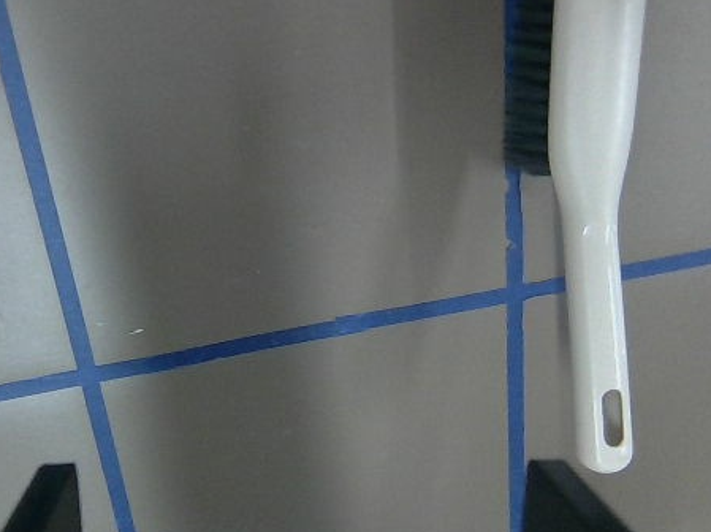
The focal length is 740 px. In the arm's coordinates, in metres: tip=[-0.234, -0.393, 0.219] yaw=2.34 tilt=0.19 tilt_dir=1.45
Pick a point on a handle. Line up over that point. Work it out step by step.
Handle: at (602, 399)
Where the gripper would land: (223, 216)
Offset right in the picture ≈ 0.172 m
Offset up in the picture ≈ -0.077 m
Picture right, in the arm's axes = (cos(yaw), sin(yaw)) = (cos(2.34), sin(2.34)) = (-0.696, 0.718)
Picture up, in the arm's axes = (-sin(yaw), cos(yaw)) = (-0.718, -0.696)
Move = offset right × picture right + offset up × picture up = 0.172 × (-0.696, 0.718) + (-0.077) × (-0.718, -0.696) = (-0.064, 0.177) m
Target = tip + move = (-0.234, -0.393) + (-0.064, 0.177) = (-0.298, -0.216) m
Length of the move = √((-0.064)² + 0.177²) = 0.188 m
Lined up before the move (within 0.02 m)? 0.188 ≥ 0.02, so no
